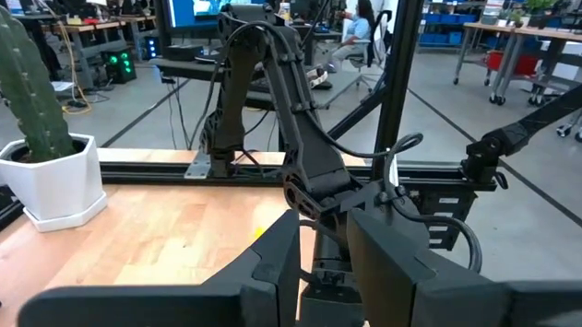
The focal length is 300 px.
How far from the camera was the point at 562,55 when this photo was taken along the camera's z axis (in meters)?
3.474

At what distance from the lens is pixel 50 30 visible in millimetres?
3608

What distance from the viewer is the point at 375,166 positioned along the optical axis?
0.668 m

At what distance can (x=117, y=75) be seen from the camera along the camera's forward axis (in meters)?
4.528

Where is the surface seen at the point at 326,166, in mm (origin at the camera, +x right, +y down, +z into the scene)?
(40, 3, 342)

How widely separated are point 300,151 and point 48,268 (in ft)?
1.462

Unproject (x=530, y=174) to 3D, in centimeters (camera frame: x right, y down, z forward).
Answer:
(201.0, 9.3, 245.6)

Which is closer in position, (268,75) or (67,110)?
(268,75)

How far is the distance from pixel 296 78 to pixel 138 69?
580.0 centimetres

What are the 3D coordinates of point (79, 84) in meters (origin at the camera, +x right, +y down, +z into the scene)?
(-2.856, -1.072, 4.032)

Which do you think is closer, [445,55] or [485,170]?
[485,170]

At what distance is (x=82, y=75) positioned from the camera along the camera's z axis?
4019 mm

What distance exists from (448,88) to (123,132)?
449.9 cm

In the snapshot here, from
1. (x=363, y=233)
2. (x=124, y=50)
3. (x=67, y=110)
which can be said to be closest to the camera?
(x=363, y=233)

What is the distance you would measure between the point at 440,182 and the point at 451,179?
0.040m

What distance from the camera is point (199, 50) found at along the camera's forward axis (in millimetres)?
1227

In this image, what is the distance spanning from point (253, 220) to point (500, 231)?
1.890 metres

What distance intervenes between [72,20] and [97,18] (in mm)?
605

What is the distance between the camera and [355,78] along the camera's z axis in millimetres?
1339

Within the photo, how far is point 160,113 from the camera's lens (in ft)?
11.481

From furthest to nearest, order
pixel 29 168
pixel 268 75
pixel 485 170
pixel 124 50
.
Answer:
pixel 124 50 → pixel 485 170 → pixel 29 168 → pixel 268 75

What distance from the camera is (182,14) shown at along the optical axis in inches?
44.03

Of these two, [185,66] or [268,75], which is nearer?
[268,75]
